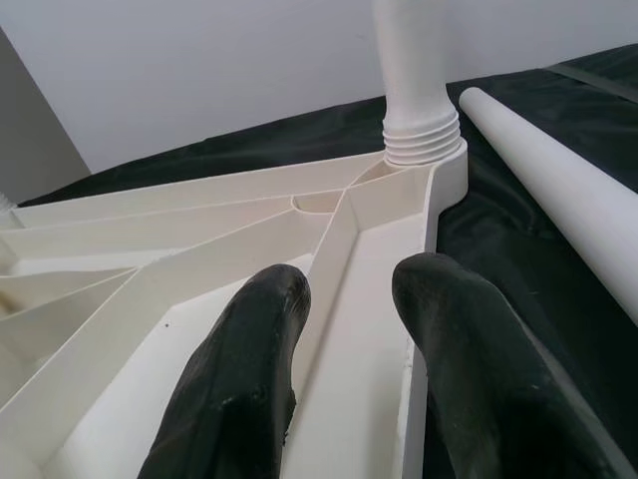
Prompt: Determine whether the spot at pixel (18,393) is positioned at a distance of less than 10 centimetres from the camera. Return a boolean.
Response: false

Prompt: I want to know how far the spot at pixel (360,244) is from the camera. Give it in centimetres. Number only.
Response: 24.8

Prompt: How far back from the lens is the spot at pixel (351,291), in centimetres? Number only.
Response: 22.0

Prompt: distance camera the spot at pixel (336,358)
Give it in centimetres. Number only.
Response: 16.4

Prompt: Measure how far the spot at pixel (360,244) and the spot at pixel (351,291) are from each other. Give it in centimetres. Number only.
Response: 3.8

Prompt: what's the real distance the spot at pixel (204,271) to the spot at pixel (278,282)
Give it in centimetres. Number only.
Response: 18.6

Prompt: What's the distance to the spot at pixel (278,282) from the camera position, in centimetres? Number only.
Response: 8.5

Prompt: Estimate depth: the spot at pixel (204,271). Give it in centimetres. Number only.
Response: 25.8

